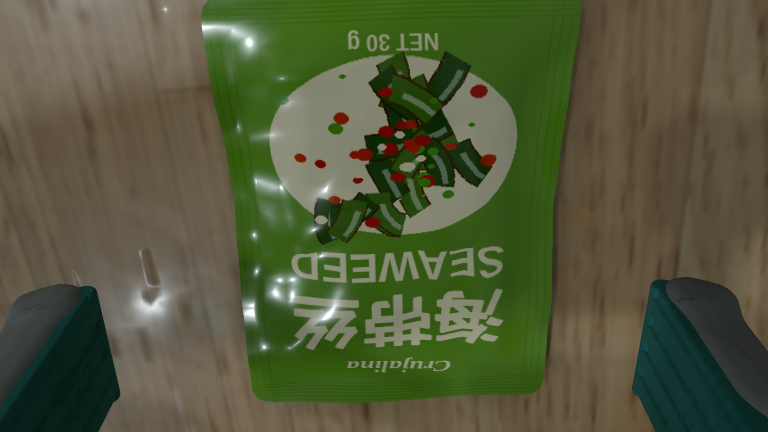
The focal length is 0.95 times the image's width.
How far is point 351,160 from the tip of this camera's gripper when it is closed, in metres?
0.045

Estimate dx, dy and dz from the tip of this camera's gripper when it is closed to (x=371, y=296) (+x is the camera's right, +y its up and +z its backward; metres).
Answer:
(-0.001, 0.002, -0.045)

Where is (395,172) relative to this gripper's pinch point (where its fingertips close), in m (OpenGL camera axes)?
(0.004, 0.032, -0.031)

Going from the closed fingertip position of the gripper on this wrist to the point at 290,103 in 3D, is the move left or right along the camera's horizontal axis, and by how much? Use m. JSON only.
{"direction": "left", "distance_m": 0.019}

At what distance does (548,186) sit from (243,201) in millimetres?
72

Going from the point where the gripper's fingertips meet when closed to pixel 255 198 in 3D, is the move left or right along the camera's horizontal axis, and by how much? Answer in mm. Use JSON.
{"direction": "left", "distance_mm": 29}

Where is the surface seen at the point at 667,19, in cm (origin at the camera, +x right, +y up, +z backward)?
(6.3, 4.4, -16.4)

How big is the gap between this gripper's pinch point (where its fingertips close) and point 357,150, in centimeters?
4.6

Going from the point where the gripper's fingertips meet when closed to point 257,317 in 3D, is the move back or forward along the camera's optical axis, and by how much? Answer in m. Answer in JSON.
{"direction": "forward", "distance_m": 0.055}

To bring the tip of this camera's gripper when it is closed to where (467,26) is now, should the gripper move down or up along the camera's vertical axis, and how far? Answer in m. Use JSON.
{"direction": "up", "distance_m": 0.062}

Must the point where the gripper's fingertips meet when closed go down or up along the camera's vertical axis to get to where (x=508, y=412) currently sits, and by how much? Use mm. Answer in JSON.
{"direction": "down", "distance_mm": 36}

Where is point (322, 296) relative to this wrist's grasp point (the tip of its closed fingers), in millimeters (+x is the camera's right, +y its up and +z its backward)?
(-13, 2, -46)

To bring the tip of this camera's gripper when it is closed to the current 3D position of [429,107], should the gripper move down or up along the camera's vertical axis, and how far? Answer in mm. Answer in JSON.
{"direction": "up", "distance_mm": 45}

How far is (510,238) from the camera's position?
0.177 meters

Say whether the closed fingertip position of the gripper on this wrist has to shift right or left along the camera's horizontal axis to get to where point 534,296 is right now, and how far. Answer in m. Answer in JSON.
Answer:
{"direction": "right", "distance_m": 0.040}

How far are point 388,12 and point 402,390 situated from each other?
10.2cm

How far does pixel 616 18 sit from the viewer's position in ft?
0.537

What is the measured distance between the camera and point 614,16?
0.163m

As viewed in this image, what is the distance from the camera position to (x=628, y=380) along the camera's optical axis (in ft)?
0.694
